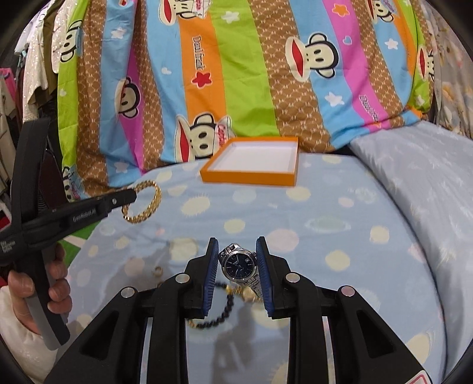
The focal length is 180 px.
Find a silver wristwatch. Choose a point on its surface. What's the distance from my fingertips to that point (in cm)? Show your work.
Where the fingertips would meet: at (239, 249), depth ≈ 12.9 cm
Silver wristwatch: at (239, 264), depth ≈ 11.4 cm
Ahead = object depth − fingertip depth = 11.4 − 12.9 = -1.5 cm
Right of the fingertips ≈ 0.0 cm
Down from the fingertips ≈ 0.6 cm
Total distance = √(ahead² + right² + down²) = √((-1.5)² + 0.0² + 0.6²) = 1.6 cm
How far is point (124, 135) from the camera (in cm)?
59.8
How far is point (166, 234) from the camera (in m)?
0.304
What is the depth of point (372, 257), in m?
0.189
